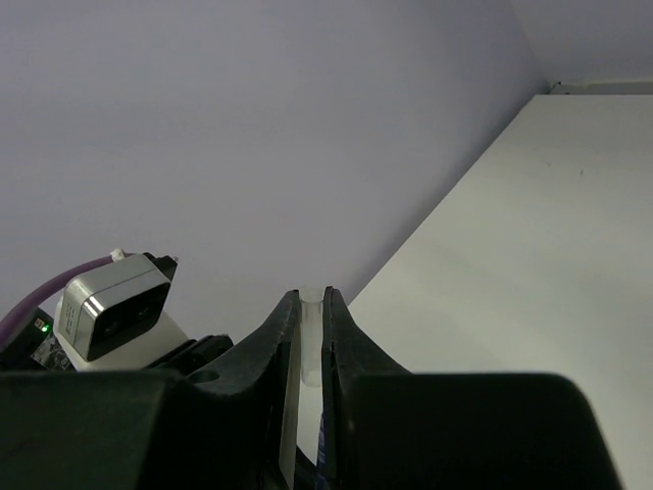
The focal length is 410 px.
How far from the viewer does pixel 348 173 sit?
2.036 ft

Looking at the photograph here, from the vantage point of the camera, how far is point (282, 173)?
583 mm

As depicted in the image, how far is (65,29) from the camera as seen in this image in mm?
438

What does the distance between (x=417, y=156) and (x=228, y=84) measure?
1.028 feet

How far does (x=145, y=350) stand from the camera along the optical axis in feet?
0.718

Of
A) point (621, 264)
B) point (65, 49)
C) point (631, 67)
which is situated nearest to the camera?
point (621, 264)

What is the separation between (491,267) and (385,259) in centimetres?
21.1

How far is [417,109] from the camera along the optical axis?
2.061ft

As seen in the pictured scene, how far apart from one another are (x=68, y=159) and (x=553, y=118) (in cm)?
67.6

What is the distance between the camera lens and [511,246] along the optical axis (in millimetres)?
517

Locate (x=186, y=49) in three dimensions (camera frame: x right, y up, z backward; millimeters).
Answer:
(-175, 243, -490)

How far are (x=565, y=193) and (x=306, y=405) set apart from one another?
458 mm

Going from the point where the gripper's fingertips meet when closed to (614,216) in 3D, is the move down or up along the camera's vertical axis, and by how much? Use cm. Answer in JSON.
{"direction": "up", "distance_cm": 5.4}

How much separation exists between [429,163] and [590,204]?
0.256 metres

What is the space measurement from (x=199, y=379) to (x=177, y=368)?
15.8 cm

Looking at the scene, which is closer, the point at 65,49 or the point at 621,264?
the point at 621,264

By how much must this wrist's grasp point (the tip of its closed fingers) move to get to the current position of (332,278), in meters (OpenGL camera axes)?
(0.011, -0.031, -0.521)

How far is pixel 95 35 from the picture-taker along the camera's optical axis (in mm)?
450

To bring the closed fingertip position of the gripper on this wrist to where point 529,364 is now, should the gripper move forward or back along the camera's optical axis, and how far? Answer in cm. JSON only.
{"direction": "forward", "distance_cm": 25.9}

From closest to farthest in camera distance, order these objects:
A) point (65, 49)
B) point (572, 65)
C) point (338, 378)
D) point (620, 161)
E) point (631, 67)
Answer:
point (338, 378), point (65, 49), point (620, 161), point (631, 67), point (572, 65)

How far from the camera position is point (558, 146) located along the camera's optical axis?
0.571 m

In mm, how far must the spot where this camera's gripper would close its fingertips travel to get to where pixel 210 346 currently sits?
105

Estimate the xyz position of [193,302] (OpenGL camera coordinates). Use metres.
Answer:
(-0.200, -0.081, -0.596)

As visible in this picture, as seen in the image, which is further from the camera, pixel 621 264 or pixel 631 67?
pixel 631 67

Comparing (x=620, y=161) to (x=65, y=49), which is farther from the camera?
(x=620, y=161)

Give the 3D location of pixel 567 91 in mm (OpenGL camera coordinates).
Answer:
(390, 255, -650)

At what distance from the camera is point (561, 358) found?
0.390m
